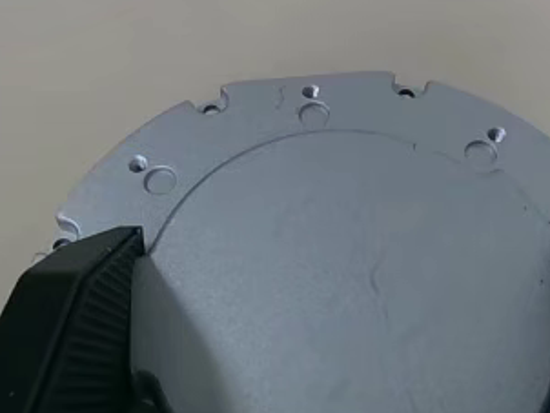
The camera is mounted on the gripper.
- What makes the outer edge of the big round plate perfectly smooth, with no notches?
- The outer edge isn't perfectly smooth, as it has several notches cut into it.
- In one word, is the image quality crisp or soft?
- Soft
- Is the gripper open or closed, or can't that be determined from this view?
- It can't be determined
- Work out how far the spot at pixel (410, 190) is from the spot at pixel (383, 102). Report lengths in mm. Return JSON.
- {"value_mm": 17}
